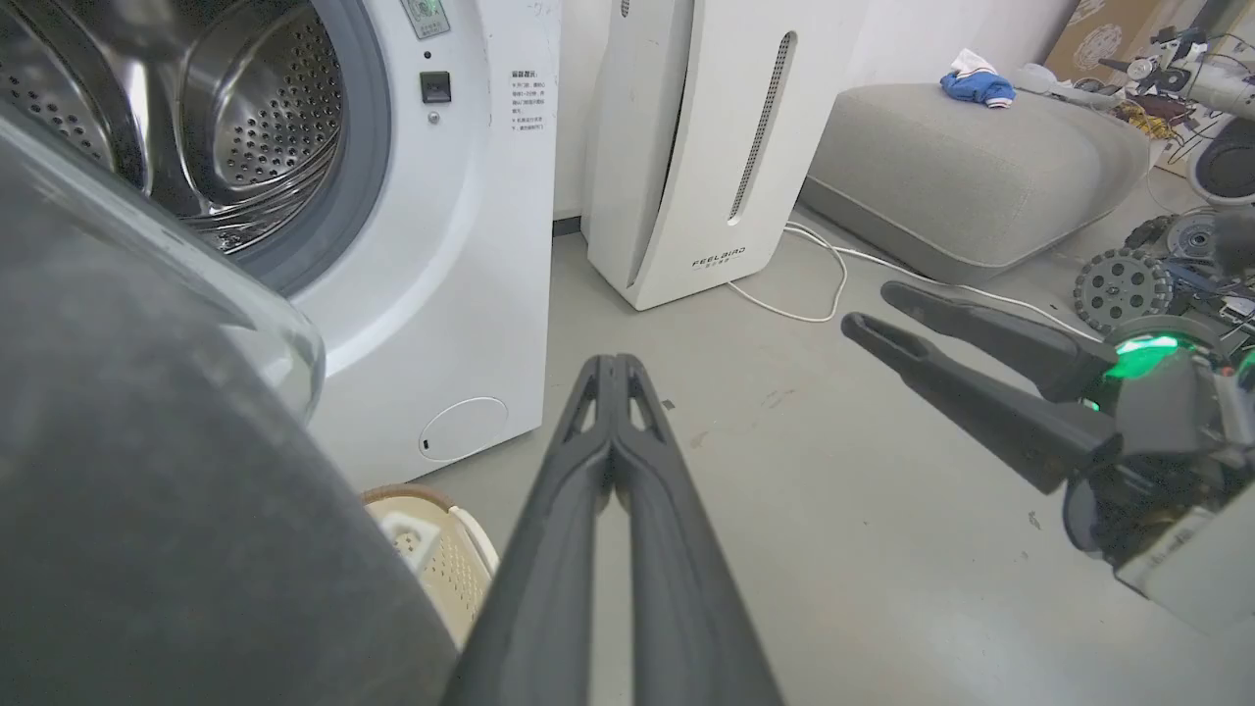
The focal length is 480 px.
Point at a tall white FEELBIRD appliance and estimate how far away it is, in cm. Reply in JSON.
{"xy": [721, 67], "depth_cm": 66.0}
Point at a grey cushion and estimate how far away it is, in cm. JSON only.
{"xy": [961, 182], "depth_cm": 111.1}
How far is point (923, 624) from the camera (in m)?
0.570
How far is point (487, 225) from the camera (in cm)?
44.1
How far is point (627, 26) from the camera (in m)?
0.711
